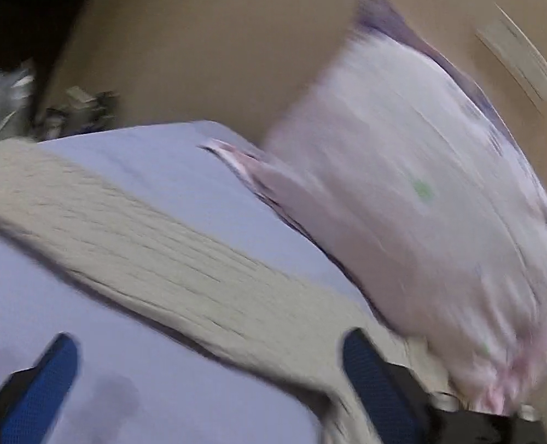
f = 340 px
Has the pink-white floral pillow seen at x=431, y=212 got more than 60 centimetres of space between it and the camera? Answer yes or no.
no
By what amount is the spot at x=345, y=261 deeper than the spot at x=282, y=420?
18.3 centimetres
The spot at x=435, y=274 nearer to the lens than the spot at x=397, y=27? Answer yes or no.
yes
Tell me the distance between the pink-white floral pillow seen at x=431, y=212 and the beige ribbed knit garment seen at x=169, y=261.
28.9 centimetres
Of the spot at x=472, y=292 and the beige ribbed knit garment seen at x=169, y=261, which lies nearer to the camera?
the beige ribbed knit garment seen at x=169, y=261
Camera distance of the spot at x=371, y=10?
43.1 centimetres
